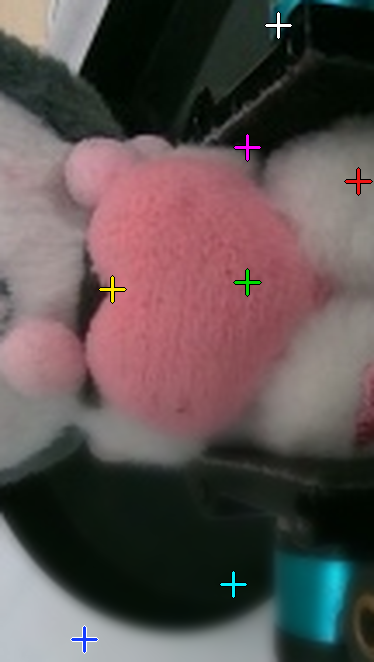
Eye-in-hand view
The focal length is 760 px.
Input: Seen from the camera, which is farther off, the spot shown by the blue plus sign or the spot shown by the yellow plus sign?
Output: spot shown by the blue plus sign
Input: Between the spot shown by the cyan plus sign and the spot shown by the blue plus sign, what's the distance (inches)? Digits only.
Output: 3.3
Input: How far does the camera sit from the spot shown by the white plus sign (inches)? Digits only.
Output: 3.3
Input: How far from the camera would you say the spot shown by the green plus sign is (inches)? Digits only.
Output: 3.1
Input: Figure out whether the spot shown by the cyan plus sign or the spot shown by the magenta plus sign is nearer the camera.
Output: spot shown by the magenta plus sign
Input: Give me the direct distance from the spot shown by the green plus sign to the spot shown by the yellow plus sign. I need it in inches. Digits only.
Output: 0.6
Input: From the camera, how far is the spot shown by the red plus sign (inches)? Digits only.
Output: 3.2
